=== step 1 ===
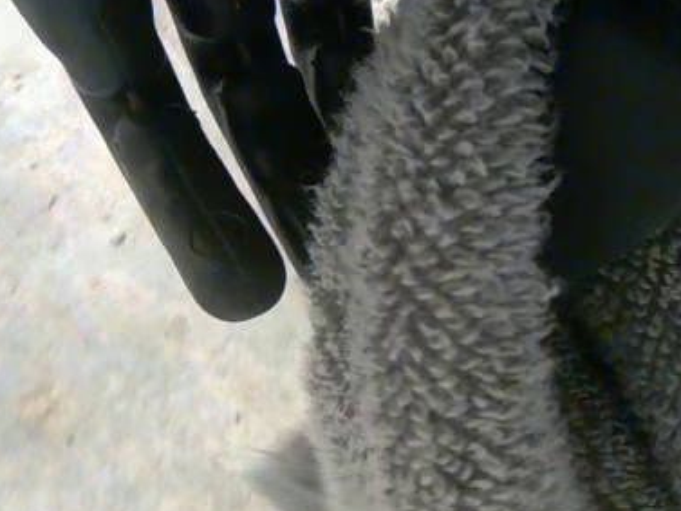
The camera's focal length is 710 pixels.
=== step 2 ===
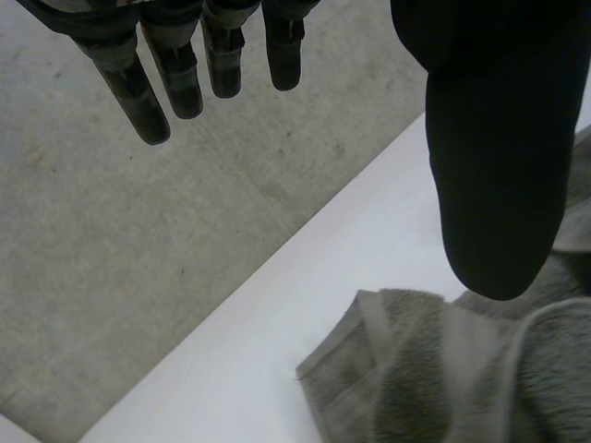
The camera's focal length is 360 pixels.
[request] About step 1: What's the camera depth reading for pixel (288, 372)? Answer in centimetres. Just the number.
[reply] 57.7
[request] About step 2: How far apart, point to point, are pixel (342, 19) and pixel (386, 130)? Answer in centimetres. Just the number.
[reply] 26.3
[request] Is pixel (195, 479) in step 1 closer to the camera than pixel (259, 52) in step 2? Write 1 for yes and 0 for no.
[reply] 1
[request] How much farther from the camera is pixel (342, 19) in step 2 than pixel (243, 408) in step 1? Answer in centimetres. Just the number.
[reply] 22.7
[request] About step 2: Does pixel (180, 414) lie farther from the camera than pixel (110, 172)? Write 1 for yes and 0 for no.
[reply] 0
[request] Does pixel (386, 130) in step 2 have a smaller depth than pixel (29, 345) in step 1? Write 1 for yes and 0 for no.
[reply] 0
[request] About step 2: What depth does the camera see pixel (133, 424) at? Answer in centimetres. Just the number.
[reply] 55.9
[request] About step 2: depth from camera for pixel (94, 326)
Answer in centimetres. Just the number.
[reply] 64.1
